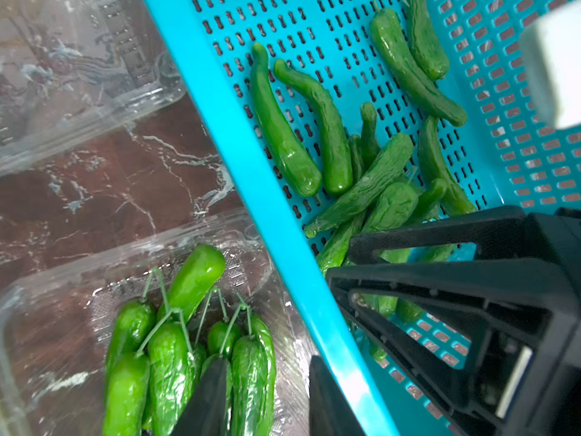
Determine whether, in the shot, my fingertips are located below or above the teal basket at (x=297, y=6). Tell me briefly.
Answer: The fingertips appear below the teal basket at (x=297, y=6) in the shot.
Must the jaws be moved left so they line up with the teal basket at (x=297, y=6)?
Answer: no
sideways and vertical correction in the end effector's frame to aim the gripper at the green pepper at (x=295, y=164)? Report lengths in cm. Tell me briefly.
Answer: Go 2.0 cm right and 2.8 cm up.
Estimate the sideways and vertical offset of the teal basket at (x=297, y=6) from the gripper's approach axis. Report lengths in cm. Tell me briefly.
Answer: Go 2.5 cm right and 12.1 cm up.
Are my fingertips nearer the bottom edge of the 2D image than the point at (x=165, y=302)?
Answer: Yes.
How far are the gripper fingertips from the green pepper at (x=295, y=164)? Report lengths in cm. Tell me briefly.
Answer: About 12.3 cm.
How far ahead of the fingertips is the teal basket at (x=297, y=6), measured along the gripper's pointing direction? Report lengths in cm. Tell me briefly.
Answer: 19.3 cm more.
